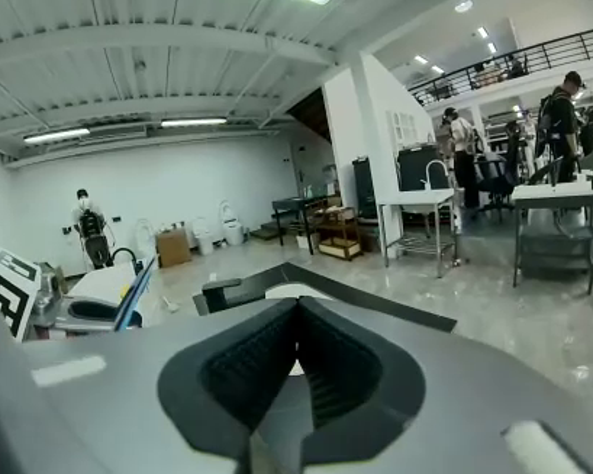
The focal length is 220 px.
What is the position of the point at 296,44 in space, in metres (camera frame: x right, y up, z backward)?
(-0.009, 2.325, -2.040)

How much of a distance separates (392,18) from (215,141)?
14.002 feet

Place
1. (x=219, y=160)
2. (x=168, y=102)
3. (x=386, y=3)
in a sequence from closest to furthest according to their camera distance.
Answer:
(x=386, y=3), (x=168, y=102), (x=219, y=160)

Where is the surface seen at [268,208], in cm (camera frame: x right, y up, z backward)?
(-70.2, 72.5, -551.3)

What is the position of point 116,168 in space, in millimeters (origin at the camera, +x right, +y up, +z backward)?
(-3752, 1248, -3673)

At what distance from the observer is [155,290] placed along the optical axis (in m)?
2.990

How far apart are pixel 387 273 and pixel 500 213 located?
159.3 centimetres

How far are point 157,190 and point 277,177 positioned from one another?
287.7cm

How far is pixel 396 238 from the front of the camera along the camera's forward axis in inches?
102.67

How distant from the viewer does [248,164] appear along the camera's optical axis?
506.3cm

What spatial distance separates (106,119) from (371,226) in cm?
495.3

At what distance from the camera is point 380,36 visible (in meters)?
1.736

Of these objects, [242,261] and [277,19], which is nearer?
[277,19]

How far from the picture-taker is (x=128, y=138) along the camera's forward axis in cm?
343.9

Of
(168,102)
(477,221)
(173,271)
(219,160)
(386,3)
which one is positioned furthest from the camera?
(219,160)

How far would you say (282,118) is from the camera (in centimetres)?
472.3

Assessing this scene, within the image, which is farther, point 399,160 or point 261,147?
point 261,147

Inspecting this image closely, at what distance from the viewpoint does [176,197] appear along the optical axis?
173.49 inches

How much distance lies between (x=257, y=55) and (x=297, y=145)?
3.374 m

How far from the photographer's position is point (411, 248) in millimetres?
2310

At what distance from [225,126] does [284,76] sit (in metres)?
2.146

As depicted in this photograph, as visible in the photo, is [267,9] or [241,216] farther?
[241,216]

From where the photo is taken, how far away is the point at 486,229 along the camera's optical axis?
2005mm
